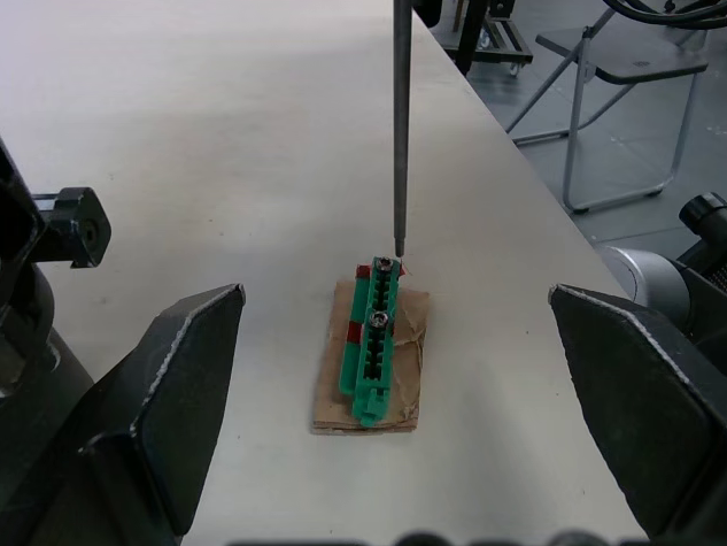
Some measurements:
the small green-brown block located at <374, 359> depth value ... 5 in
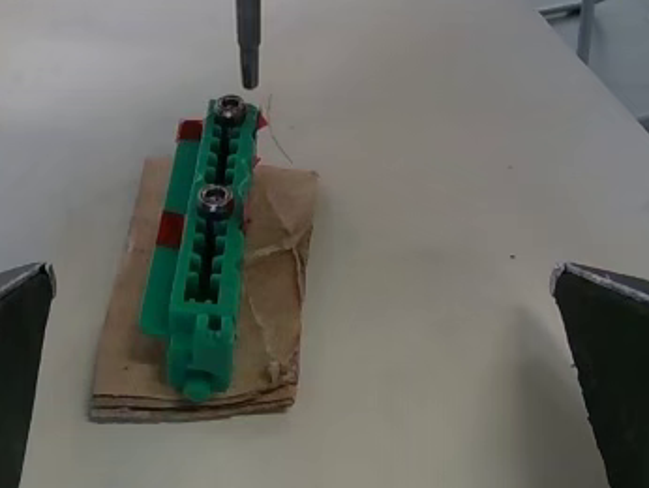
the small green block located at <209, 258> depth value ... 4 in
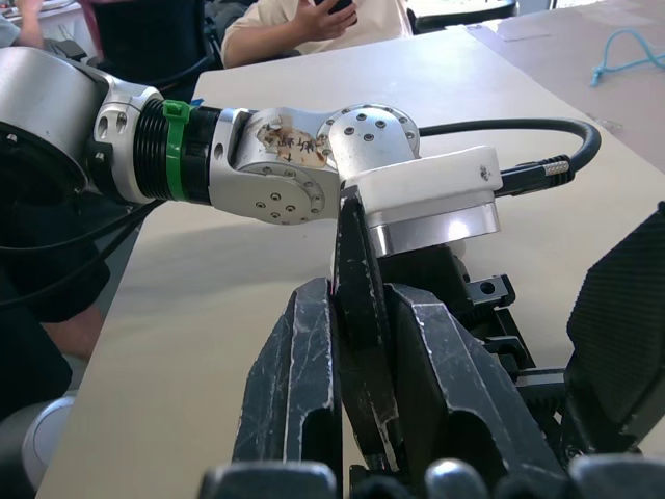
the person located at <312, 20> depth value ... 35 in
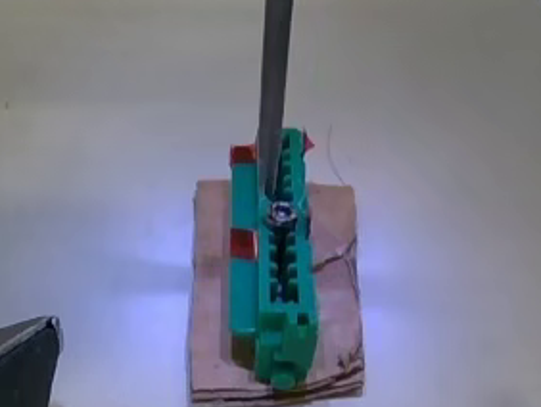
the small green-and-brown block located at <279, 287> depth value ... 4 in
